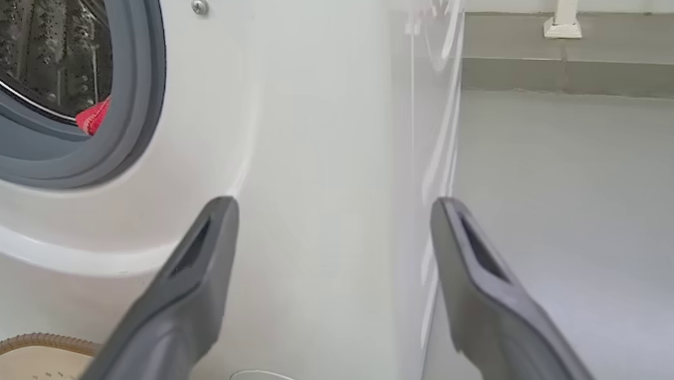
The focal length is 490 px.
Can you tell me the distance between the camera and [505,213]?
0.715 meters

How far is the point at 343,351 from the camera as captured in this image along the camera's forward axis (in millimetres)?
371

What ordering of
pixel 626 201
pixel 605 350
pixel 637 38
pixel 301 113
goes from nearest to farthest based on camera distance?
1. pixel 301 113
2. pixel 605 350
3. pixel 626 201
4. pixel 637 38

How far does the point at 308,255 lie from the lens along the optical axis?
12.28 inches

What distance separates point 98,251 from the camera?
0.405 meters

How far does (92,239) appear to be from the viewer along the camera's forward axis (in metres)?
0.403

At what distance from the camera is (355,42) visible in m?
0.209

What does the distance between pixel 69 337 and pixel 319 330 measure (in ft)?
0.827

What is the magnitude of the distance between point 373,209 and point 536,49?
2.567ft

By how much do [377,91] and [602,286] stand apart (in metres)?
0.513

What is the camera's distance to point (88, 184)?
14.47 inches

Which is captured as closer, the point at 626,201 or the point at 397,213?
the point at 397,213

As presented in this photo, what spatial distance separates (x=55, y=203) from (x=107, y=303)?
0.320 feet

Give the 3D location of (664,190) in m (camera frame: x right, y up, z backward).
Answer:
(0.467, -0.001, -0.714)

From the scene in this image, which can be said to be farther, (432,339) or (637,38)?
(637,38)

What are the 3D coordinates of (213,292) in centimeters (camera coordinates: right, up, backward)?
(-2.1, -1.7, -8.5)

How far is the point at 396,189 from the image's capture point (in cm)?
26.5

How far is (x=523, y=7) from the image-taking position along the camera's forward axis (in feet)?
3.247

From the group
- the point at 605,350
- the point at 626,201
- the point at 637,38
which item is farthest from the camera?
the point at 637,38

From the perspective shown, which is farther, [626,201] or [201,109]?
[626,201]

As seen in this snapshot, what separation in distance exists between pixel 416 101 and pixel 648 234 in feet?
1.778

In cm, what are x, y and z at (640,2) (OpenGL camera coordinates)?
(61.9, 38.0, -97.2)

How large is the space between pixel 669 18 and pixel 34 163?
1122 mm
